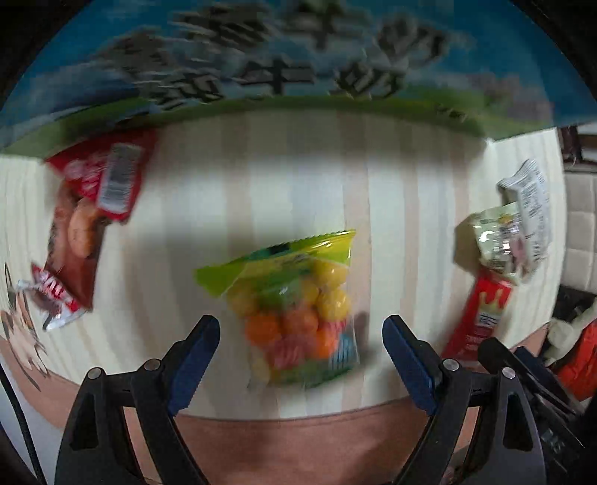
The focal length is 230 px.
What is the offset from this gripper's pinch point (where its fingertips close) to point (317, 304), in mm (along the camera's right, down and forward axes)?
(8, -10, -24)

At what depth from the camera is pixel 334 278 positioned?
10.8 cm

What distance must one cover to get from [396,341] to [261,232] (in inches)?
3.34

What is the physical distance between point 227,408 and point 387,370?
0.120 meters

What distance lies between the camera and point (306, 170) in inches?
4.37

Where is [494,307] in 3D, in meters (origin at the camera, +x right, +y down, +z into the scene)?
(0.152, 0.043, 0.127)

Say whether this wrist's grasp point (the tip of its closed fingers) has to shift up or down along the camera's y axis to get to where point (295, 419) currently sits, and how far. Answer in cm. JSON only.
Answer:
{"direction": "down", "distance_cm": 9.2}

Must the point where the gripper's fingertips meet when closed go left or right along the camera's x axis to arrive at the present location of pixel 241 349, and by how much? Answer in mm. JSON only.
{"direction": "left", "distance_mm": 35}

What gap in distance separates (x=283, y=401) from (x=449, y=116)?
215 millimetres

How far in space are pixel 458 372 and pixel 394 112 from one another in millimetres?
132

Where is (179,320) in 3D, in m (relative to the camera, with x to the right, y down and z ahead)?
(-0.073, 0.041, 0.120)

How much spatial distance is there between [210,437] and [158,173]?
211 mm

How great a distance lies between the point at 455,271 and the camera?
128 mm

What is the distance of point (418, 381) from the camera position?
0.227ft

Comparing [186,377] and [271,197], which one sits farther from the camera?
[271,197]

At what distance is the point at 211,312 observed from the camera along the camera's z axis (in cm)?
12.0

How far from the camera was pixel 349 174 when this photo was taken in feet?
0.371

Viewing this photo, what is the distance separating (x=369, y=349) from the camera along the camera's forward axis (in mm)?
132

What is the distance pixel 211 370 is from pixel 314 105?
16.9 centimetres

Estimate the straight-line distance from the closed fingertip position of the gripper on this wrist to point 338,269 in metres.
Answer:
0.039

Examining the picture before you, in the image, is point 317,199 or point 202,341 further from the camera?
point 317,199

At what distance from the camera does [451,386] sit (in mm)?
55

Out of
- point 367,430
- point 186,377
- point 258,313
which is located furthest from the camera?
point 367,430

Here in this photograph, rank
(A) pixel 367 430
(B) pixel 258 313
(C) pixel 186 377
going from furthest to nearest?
1. (A) pixel 367 430
2. (B) pixel 258 313
3. (C) pixel 186 377

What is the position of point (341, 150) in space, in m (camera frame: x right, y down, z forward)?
(0.022, -0.053, 0.110)

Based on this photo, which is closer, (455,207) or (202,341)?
(202,341)

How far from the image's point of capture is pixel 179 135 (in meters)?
0.101
